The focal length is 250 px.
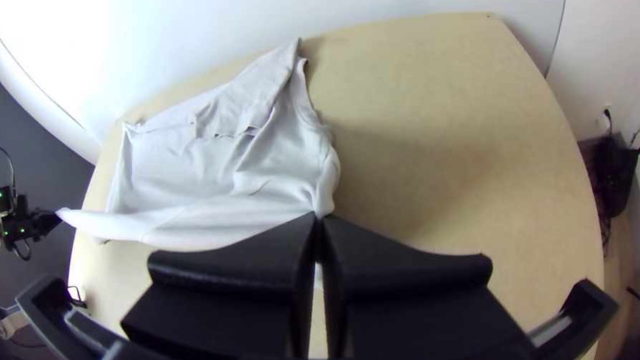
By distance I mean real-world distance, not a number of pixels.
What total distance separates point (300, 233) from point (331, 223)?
1.5 cm

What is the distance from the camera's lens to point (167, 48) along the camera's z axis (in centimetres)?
45.9

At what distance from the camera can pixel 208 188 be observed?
31.9 cm

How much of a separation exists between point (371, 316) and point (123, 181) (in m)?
0.631

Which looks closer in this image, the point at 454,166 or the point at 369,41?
the point at 454,166

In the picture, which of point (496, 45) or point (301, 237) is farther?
point (496, 45)

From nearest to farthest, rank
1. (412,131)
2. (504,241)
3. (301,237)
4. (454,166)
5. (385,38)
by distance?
1. (301,237)
2. (504,241)
3. (454,166)
4. (412,131)
5. (385,38)

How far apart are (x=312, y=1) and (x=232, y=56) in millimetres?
237

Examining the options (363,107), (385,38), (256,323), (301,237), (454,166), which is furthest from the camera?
(385,38)

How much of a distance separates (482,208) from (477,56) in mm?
226

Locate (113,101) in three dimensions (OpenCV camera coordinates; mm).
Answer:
(-746, -259, 615)

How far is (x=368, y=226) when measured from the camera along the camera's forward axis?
9.29 inches

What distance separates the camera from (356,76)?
0.327 metres

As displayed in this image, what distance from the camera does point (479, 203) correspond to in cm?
20.2

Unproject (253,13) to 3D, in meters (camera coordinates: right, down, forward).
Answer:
(-0.135, -0.332, 0.399)

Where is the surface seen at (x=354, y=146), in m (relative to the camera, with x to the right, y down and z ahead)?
(0.040, -0.038, 0.279)

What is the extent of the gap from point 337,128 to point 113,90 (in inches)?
31.82

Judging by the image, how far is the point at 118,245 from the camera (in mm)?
366

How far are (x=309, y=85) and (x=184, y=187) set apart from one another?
0.829 feet

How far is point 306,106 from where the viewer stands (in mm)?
327

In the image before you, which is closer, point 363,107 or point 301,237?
point 301,237

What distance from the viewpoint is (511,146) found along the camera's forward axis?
20.7 centimetres

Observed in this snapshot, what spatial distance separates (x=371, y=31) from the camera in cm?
36.4
